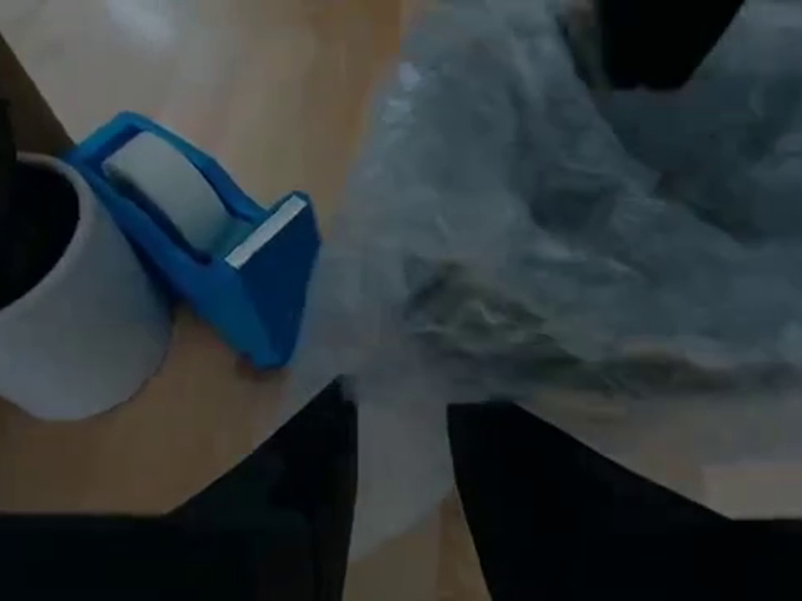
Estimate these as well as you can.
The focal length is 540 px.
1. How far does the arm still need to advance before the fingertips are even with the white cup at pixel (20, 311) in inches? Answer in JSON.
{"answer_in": 2.2}
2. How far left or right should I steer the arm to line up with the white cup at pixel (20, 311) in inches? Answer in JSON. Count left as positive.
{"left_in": 4.3}
